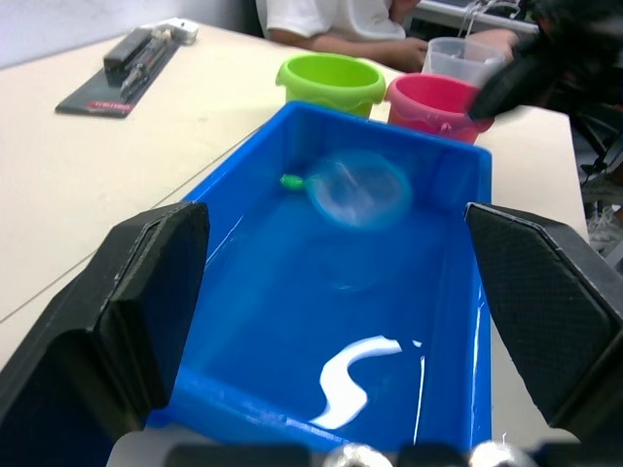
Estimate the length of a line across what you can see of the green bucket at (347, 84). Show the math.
True span ≈ 11.0 cm
Edge pixels: (280, 71), (385, 92)
Span in the image = √((385 − 280)² + (92 − 71)²) = 107 px
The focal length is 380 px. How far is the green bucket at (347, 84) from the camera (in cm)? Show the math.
Distance from the camera = focal length × true span / span in the image = 380 × 11.0 / 107 = 39.1 cm
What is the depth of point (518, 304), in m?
0.075
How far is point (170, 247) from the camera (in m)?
0.069
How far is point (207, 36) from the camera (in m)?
0.767
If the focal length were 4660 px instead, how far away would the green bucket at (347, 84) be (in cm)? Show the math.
Distance from the camera = focal length × true span / span in the image = 4660 × 11.0 / 107 = 479.1 cm
